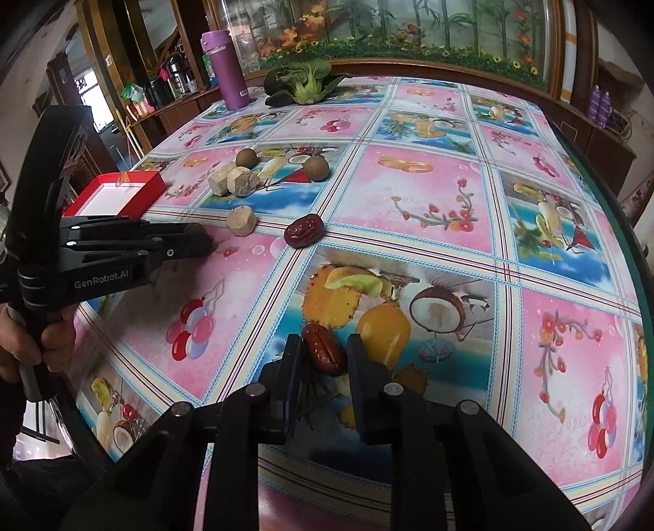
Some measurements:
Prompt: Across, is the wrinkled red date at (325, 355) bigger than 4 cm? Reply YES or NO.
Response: NO

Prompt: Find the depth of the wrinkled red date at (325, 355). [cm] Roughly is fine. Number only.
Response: 12

